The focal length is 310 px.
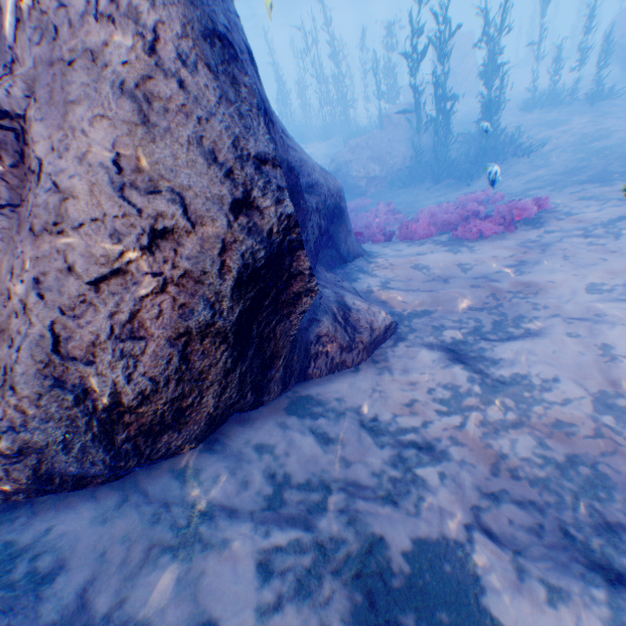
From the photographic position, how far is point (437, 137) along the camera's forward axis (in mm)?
13719

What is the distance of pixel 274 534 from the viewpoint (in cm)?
254

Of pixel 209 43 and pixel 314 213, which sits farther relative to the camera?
pixel 314 213

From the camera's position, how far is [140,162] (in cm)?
213

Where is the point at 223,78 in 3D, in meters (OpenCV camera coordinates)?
(-0.71, -1.86, 2.49)

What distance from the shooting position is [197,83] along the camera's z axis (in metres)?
2.21

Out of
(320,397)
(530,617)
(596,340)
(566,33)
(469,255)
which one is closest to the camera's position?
(530,617)

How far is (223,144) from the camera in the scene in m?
2.30

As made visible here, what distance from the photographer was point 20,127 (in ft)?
7.64

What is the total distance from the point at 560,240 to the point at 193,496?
8.17 meters

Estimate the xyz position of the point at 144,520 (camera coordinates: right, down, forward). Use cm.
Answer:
(-134, 165, 248)

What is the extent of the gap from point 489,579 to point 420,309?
3945mm

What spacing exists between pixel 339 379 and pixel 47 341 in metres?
3.13

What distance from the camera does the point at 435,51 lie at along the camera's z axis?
11.7 metres

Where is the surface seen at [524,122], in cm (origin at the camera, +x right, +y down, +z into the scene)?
(1050, -943, 1552)

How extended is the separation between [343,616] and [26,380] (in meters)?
2.78

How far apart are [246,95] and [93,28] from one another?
3.60ft

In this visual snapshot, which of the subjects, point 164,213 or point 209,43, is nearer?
point 164,213

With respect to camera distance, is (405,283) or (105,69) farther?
(405,283)

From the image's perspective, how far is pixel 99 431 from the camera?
237 centimetres

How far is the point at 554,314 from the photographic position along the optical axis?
507 centimetres

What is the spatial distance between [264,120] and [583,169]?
11.7 meters

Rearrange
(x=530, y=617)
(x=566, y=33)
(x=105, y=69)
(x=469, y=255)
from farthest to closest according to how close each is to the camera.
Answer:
(x=566, y=33) → (x=469, y=255) → (x=530, y=617) → (x=105, y=69)
